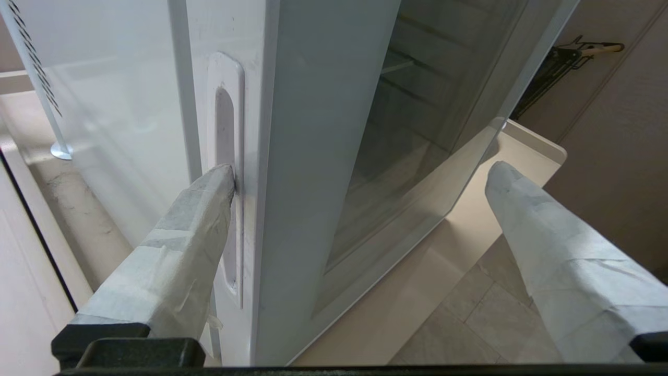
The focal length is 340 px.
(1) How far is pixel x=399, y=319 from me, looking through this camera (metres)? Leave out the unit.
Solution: 0.40
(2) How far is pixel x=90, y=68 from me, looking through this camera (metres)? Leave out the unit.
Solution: 0.21
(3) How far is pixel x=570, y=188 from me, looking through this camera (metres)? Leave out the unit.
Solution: 1.92
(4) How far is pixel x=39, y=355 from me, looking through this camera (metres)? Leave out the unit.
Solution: 0.31
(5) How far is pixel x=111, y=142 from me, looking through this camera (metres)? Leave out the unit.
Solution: 0.24
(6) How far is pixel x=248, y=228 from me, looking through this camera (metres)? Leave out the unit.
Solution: 0.14
